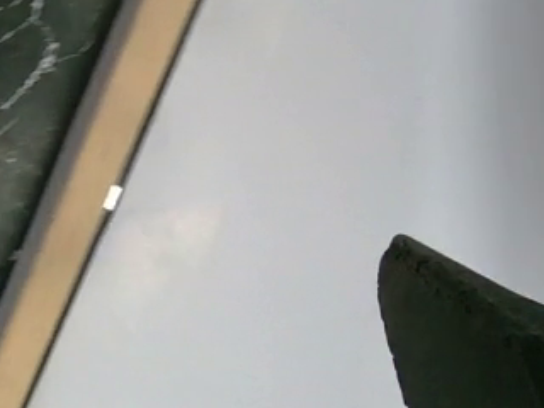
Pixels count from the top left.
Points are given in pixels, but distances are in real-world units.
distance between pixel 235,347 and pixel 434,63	136 millimeters
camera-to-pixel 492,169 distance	320 millimeters
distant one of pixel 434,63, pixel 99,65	pixel 434,63
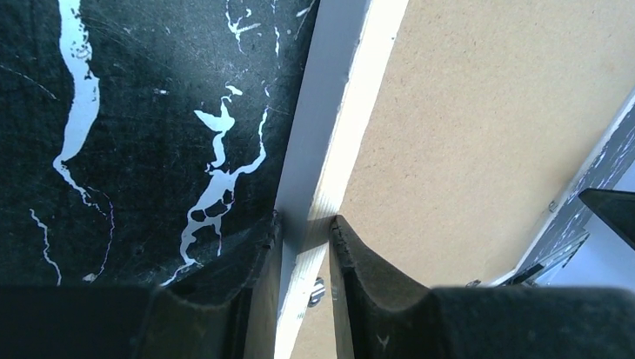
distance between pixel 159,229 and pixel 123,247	12 millimeters
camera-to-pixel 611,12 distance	229 millimeters
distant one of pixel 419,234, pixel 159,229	pixel 419,234
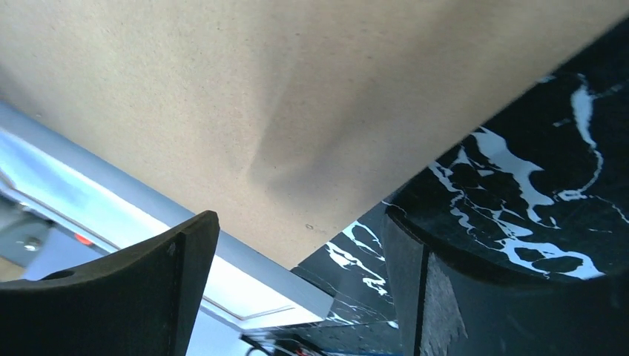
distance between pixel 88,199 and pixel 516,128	415 millimeters
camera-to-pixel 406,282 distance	111 millimeters
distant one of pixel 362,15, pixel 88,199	pixel 88,199
